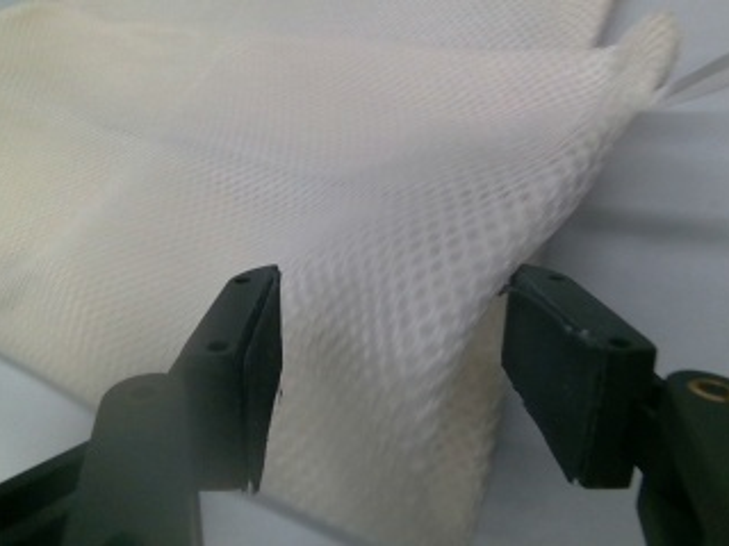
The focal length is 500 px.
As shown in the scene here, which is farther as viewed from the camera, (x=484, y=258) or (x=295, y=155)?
(x=295, y=155)

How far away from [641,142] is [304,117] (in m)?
0.135

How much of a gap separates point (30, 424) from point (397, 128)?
0.606 ft

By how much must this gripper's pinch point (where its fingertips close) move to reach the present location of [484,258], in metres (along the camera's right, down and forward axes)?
(0.019, -0.012, -0.009)

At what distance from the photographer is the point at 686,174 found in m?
0.169

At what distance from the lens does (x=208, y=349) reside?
74mm

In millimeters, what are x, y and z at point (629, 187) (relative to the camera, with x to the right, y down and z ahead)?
(91, -29, 173)

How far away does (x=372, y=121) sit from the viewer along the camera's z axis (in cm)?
20.9

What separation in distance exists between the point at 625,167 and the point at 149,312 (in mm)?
182

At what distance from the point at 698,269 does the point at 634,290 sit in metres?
0.019

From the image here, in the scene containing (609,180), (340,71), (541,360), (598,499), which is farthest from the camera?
(340,71)

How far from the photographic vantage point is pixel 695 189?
0.165 meters

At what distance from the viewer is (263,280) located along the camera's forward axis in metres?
0.096

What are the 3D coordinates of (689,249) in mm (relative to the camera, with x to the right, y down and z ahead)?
(100, -7, 154)

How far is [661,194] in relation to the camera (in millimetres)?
167

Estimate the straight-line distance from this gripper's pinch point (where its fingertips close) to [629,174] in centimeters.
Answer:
11.6

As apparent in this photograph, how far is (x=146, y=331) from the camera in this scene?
18.1 cm

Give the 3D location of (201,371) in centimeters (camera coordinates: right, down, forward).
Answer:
(-2.4, 1.5, 7.2)

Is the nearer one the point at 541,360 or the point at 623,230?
the point at 541,360

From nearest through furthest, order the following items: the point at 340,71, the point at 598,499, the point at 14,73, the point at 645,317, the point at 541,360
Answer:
the point at 541,360 → the point at 598,499 → the point at 645,317 → the point at 340,71 → the point at 14,73

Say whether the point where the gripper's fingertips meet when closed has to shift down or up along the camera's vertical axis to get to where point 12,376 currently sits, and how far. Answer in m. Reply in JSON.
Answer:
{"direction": "down", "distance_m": 0.034}

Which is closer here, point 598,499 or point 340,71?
point 598,499

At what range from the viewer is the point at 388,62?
0.734 ft

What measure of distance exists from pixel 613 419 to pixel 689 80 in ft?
0.541

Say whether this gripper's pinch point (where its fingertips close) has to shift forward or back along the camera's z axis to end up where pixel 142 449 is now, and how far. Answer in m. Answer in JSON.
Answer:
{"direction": "back", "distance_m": 0.054}

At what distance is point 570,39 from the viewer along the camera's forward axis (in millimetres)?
207
